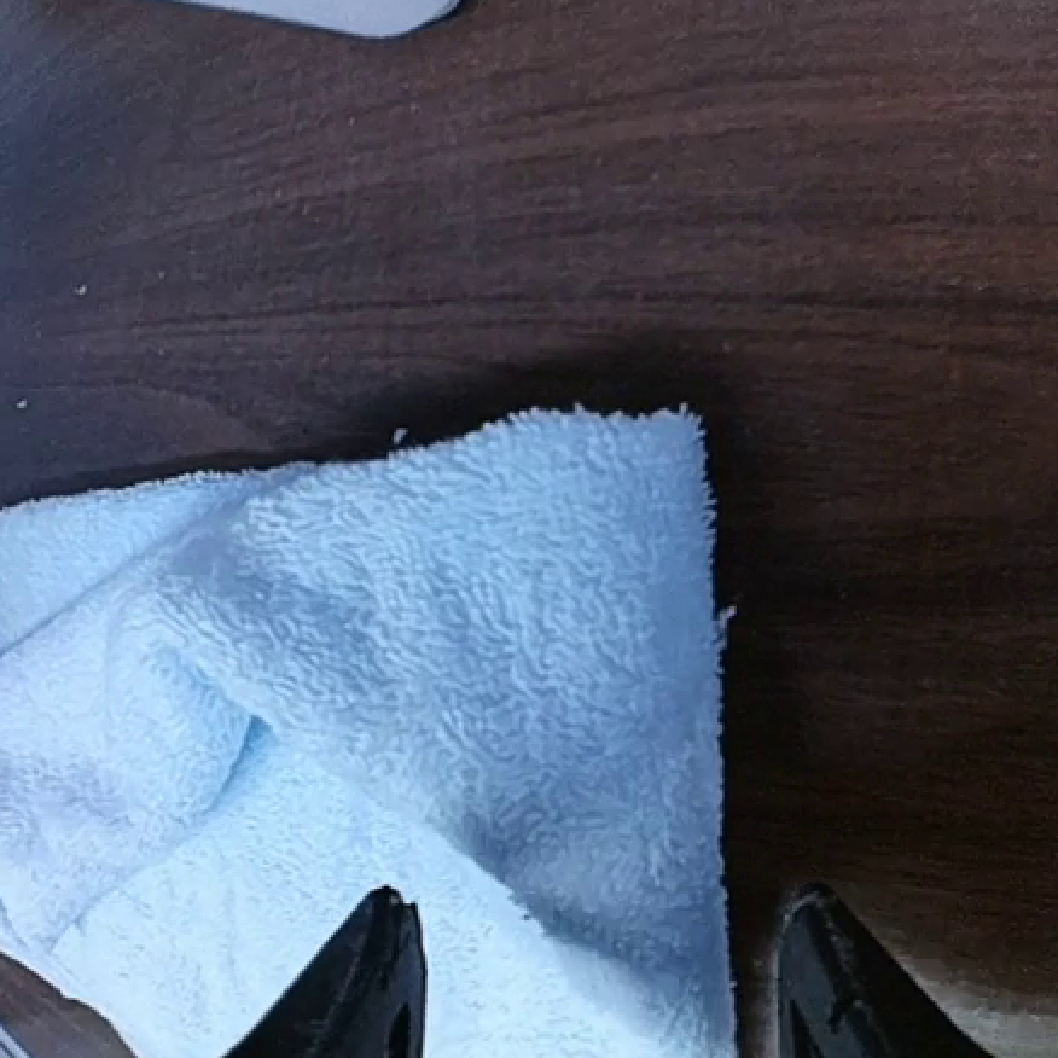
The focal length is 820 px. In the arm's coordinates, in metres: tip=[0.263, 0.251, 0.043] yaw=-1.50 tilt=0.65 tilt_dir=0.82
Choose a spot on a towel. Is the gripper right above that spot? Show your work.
Towel: at (194, 711)
Spot straight below the gripper: (611, 917)
Error right in the image ≈ -0.074 m
Error up in the image ≈ 0.020 m
Image right, in the arm's axes = (cos(yaw), sin(yaw)) = (cos(-1.50), sin(-1.50)) = (0.071, -0.997)
Image up, in the arm's axes = (-sin(yaw), cos(yaw)) = (0.997, 0.071)
Move = error right × image right + error up × image up = -0.074 × (0.071, -0.997) + 0.020 × (0.997, 0.071) = (0.015, 0.075) m
Target = tip + move = (0.263, 0.251) + (0.015, 0.075) = (0.278, 0.326) m
Distance to move = √(0.015² + 0.075²) = 0.076 m
Lined up (within 0.02 m)? 0.076 ≥ 0.02, so no
